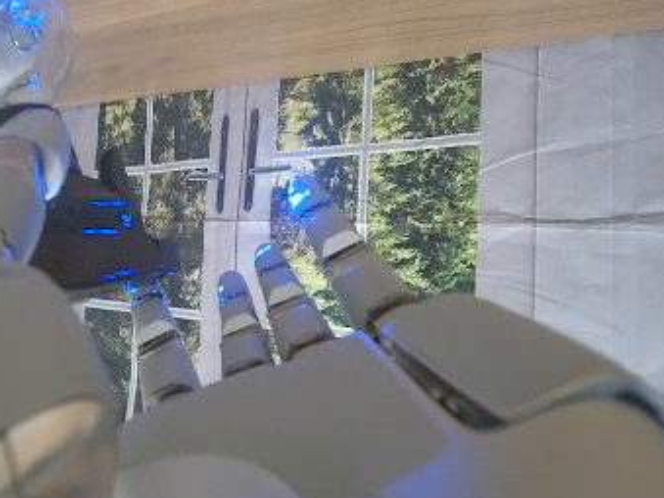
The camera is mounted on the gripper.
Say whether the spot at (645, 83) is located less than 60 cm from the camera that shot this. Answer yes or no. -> Yes
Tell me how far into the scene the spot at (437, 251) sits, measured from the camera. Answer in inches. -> Approx. 19.7 in
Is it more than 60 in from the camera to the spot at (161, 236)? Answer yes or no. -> No
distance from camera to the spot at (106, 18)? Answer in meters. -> Approx. 0.441 m
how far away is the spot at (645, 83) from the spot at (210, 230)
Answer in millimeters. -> Approx. 467 mm
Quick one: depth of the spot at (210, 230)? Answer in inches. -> Approx. 23.1 in
